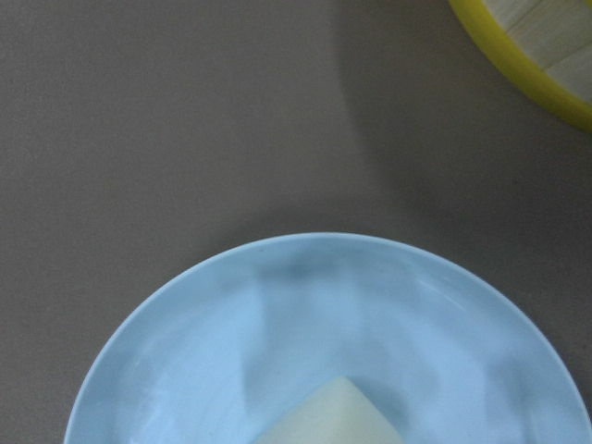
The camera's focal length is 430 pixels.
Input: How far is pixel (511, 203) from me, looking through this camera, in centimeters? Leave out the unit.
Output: 16.4
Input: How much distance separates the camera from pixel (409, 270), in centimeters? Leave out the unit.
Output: 15.3
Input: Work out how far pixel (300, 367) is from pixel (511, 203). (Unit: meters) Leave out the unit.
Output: 0.102
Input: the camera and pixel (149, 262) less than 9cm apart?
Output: Nope
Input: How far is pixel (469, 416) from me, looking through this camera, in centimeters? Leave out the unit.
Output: 15.9
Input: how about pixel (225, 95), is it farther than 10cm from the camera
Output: Yep
